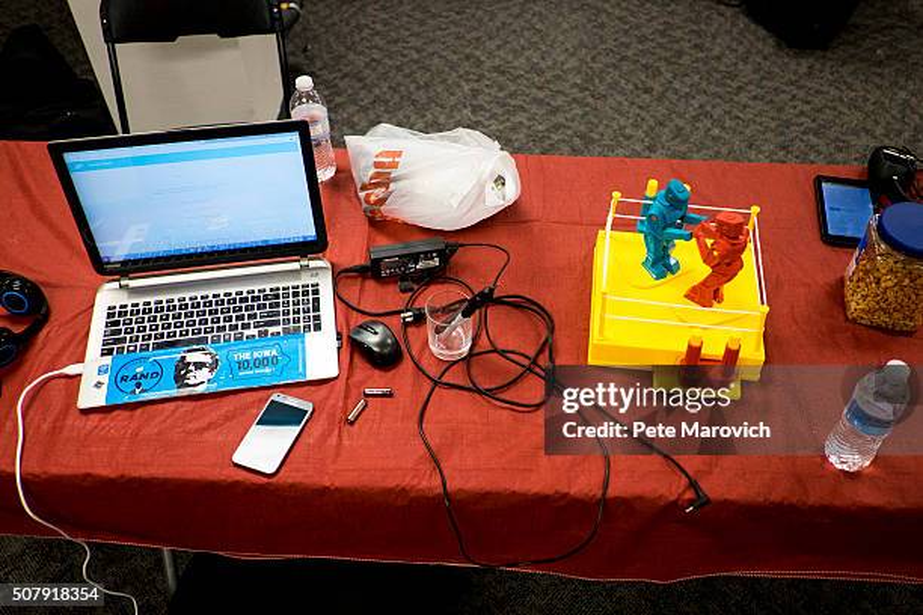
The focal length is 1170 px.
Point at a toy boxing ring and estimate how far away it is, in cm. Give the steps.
Pixel: (664, 305)
Edge pixels: (593, 278), (763, 329)
Span in pixels = sqrt((763 - 593)^2 + (329 - 278)^2) = 177 px
Real span: about 27.1 cm
Depth = focal length * real span / span in pixels = 1170 * 27.1 / 177 = 179.1 cm
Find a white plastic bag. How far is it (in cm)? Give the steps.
Pixel: (432, 177)
Edge pixels: (350, 165), (519, 186)
Span in pixels = sqrt((519 - 350)^2 + (186 - 165)^2) = 170 px
Real span: about 28.7 cm
Depth = focal length * real span / span in pixels = 1170 * 28.7 / 170 = 197.5 cm
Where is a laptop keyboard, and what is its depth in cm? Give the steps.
Pixel: (211, 318)
Edge pixels: (103, 332), (318, 305)
Span in pixels = sqrt((318 - 103)^2 + (332 - 305)^2) = 217 px
Real span: about 33.6 cm
Depth = focal length * real span / span in pixels = 1170 * 33.6 / 217 = 181.2 cm
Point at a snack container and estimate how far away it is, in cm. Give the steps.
Pixel: (889, 272)
Edge pixels: (880, 326), (899, 204)
Span in pixels = sqrt((899 - 880)^2 + (326 - 204)^2) = 123 px
Real span: about 18.8 cm
Depth = focal length * real span / span in pixels = 1170 * 18.8 / 123 = 178.8 cm
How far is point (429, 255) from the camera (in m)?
1.892
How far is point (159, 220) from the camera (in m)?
1.784
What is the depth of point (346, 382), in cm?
176.9
